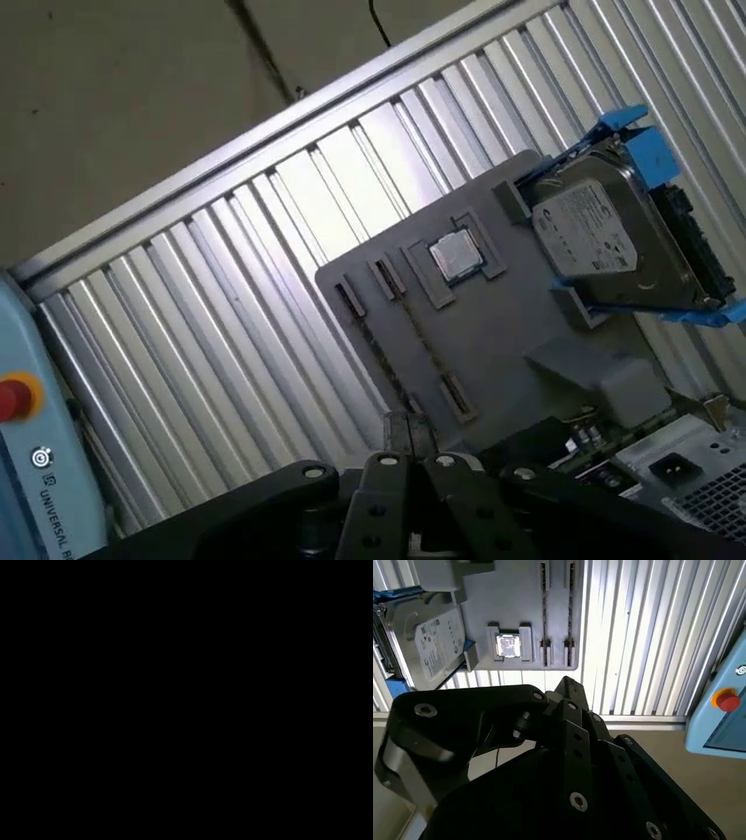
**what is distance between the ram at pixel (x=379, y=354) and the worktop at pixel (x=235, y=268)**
about 13.8 centimetres

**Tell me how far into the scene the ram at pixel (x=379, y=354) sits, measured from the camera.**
about 37.1 centimetres

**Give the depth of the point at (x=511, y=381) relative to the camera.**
about 37.1 centimetres

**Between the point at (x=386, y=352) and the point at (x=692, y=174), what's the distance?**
about 29.0 centimetres

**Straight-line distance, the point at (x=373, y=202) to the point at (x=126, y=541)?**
about 32.0 centimetres

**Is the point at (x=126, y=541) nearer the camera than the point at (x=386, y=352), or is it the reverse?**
the point at (x=126, y=541)

